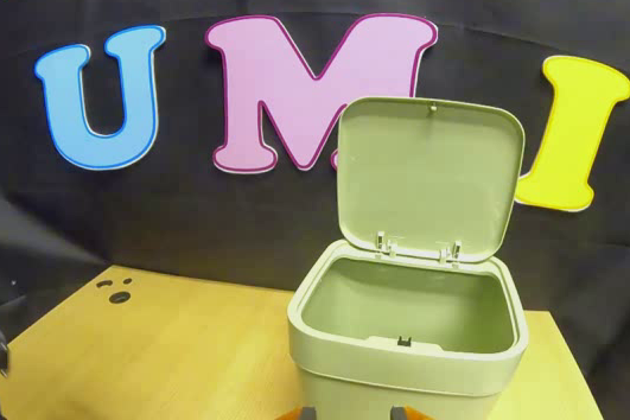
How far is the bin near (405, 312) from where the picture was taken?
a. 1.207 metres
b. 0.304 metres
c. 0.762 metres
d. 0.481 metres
d
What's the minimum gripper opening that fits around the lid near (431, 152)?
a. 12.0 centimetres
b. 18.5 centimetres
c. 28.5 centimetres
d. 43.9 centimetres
b
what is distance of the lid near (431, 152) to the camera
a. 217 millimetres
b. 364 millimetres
b
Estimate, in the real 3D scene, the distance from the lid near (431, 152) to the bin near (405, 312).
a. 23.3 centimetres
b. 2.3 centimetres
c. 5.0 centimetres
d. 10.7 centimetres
a
